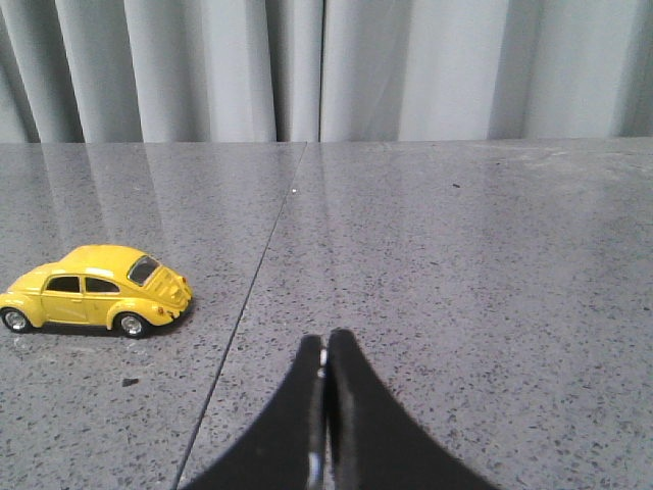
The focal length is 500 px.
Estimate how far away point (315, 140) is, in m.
0.694
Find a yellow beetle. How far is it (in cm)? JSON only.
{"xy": [114, 286], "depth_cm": 27.5}
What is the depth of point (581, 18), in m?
0.613
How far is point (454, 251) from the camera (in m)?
0.370
